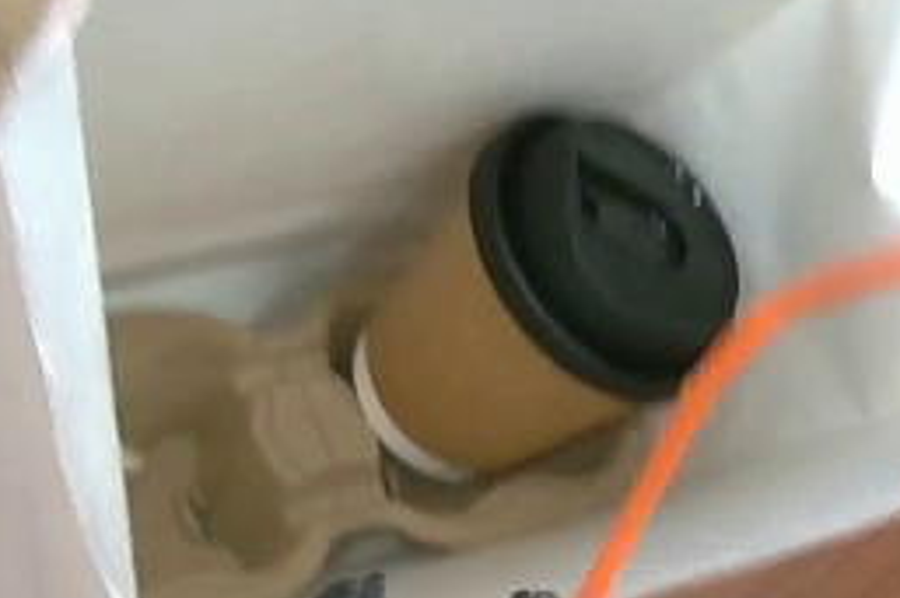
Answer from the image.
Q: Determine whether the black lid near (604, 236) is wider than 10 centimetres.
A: no
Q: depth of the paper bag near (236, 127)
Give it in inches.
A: about 12.6 inches
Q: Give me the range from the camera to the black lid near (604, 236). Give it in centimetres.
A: about 36.2 centimetres
